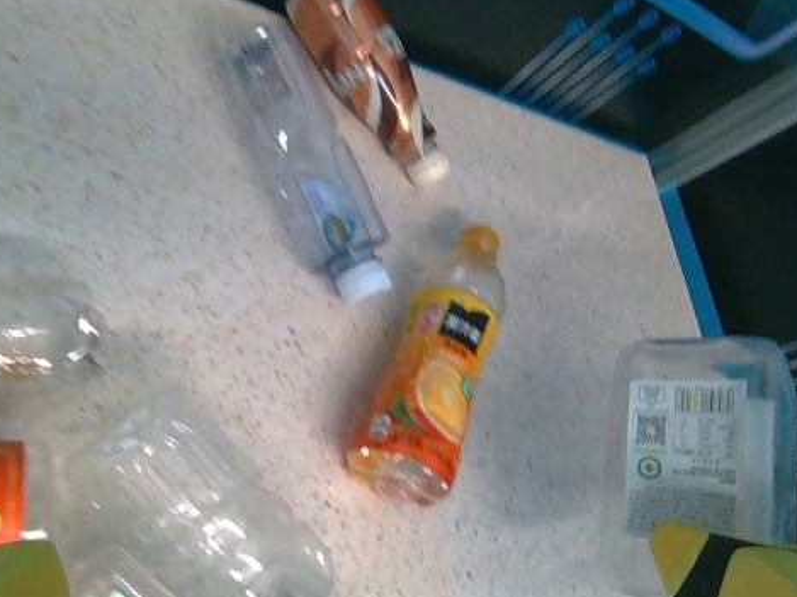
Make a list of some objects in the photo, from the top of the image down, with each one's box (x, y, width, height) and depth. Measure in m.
1. clear plastic bottle: [228, 26, 165, 277]; 0.399 m
2. orange juice bottle: [347, 226, 158, 277]; 0.355 m

